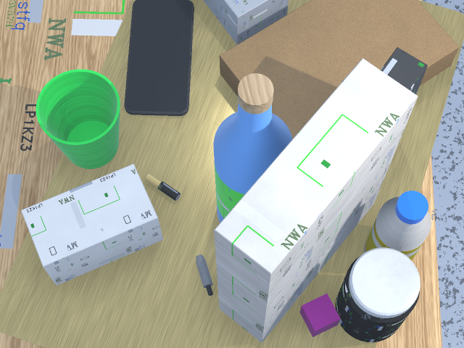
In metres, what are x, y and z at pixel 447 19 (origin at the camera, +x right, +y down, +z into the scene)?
(0.268, -0.191, 1.137)

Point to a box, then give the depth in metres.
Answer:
(93, 225), 0.958 metres

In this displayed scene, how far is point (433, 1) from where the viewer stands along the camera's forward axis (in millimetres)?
1959

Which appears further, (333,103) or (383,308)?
(383,308)

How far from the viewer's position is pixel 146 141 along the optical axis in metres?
1.08

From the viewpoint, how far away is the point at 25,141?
1.08 m

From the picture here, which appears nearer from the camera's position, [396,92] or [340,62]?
[396,92]

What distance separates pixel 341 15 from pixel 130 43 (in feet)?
0.84

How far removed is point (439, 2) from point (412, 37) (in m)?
0.94

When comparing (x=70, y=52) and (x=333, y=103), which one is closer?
(x=333, y=103)

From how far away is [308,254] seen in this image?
0.85 metres

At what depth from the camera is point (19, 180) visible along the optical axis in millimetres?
1060

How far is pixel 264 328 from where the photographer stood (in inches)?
36.61

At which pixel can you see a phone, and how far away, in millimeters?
[159,58], 1109 millimeters

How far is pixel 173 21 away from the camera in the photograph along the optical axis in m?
1.13

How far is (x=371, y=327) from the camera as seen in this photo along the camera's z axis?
3.012ft

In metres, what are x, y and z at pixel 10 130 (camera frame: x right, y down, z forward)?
(-0.262, -0.052, 1.084)

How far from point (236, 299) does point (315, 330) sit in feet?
0.36

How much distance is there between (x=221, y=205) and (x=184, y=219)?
85 mm
